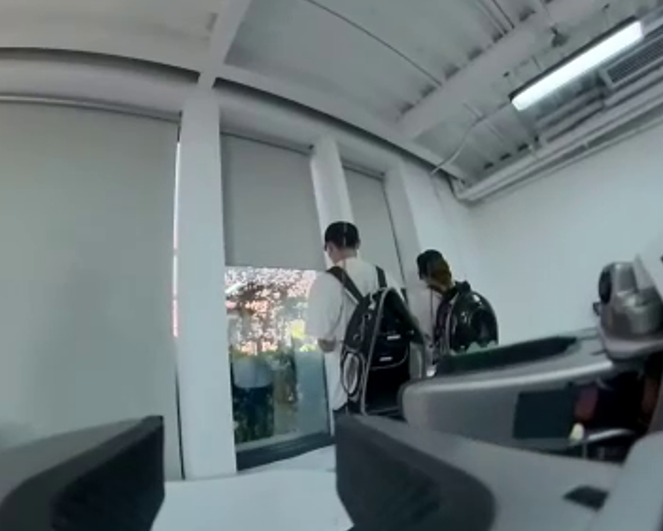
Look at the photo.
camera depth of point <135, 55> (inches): 44.3
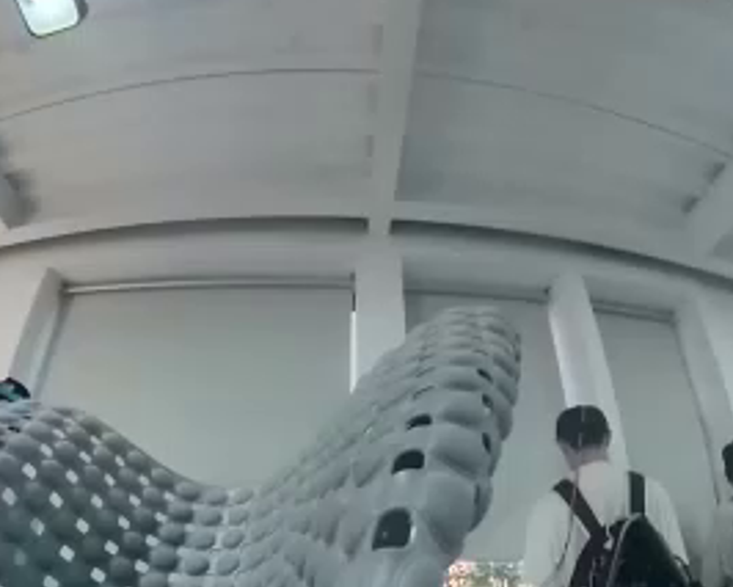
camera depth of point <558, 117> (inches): 70.1
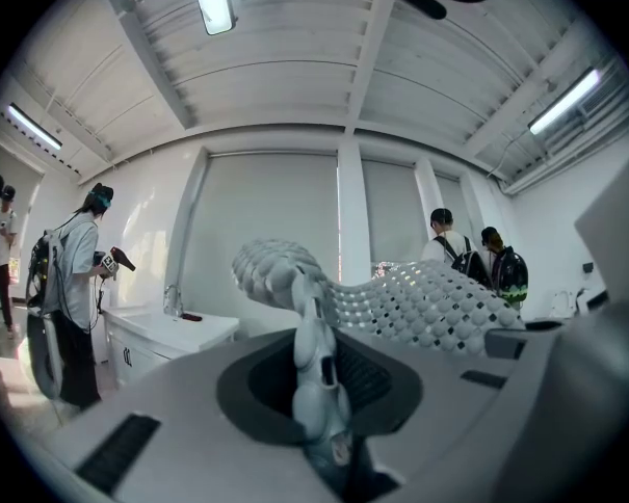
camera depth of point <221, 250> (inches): 50.9
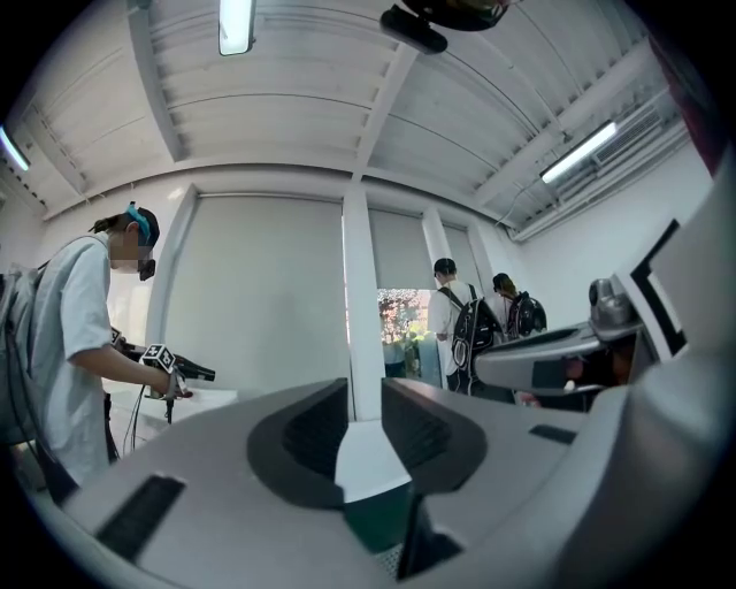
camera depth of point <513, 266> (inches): 90.6
